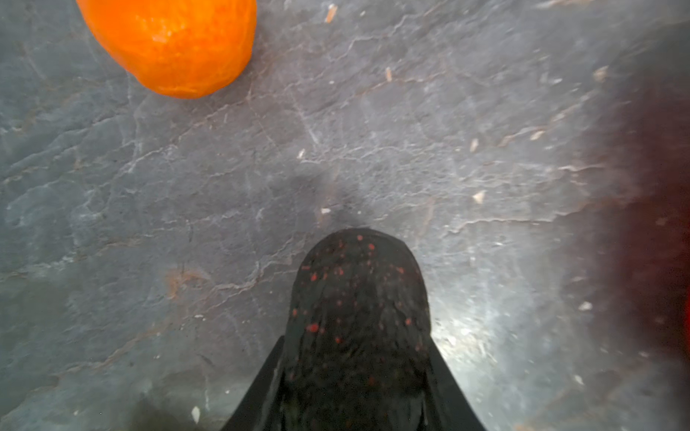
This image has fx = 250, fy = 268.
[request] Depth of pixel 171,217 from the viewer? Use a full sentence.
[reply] From where the picture was taken, pixel 171,217 is about 11.9cm away.
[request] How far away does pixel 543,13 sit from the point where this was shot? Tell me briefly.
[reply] In camera coordinates, pixel 543,13 has a depth of 12.6cm.
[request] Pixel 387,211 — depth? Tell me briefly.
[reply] The picture puts pixel 387,211 at a depth of 12.4cm.
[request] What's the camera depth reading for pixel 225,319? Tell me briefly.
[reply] The camera is separated from pixel 225,319 by 12.1cm.
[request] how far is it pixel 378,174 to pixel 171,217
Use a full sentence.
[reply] The vector from pixel 378,174 to pixel 171,217 has a length of 10.1cm.
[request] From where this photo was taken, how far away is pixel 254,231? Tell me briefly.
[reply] The estimated depth of pixel 254,231 from the camera is 12.1cm.
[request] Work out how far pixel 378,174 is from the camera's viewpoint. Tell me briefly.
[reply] Pixel 378,174 appears at a camera distance of 12.4cm.
